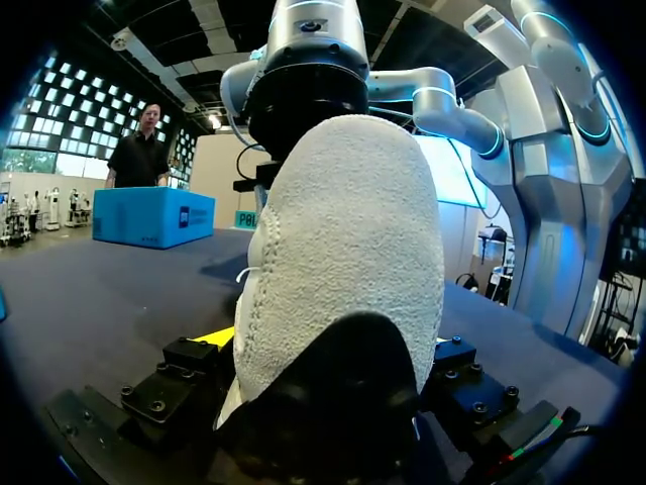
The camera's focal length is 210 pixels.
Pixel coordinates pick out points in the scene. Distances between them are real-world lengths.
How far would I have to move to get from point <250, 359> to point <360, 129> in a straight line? Around 0.092m
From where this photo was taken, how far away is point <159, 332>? Around 0.122m
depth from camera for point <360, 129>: Around 0.073m
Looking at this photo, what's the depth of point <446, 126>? Around 0.402m
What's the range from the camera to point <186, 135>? Around 4.669m
